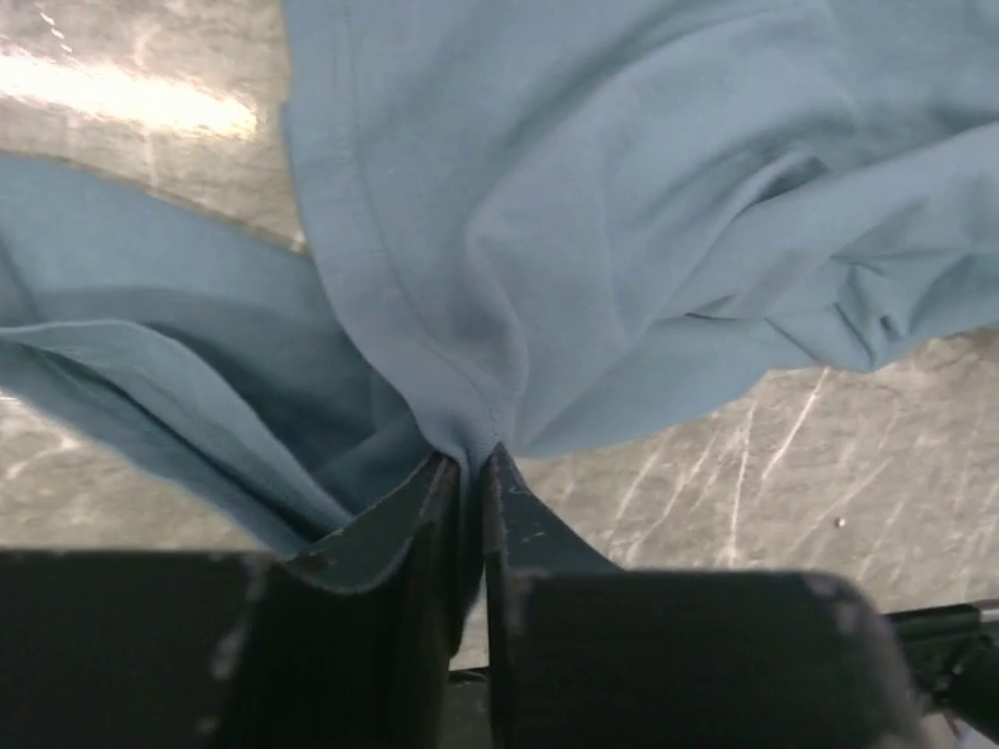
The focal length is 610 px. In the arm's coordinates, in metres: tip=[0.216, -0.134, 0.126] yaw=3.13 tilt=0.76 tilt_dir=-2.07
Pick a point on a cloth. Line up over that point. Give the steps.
Cloth: at (593, 234)
Going straight down, the gripper lands at: (382, 370)
Gap right in the picture ~ 0.076 m
Gap up in the picture ~ 0.052 m
Picture right, in the arm's axes = (cos(yaw), sin(yaw)) = (cos(3.13), sin(3.13)) = (-1.000, 0.012)
Picture up, in the arm's axes = (-sin(yaw), cos(yaw)) = (-0.012, -1.000)
Move = gap right * picture right + gap up * picture up = 0.076 * (-1.000, 0.012) + 0.052 * (-0.012, -1.000) = (-0.077, -0.051) m
New position = tip + move = (0.216, -0.134) + (-0.077, -0.051) = (0.139, -0.185) m
Distance to move = sqrt((-0.077)**2 + (-0.051)**2) = 0.092 m
Already lined up (within 0.02 m)? 0.092 >= 0.02, so no
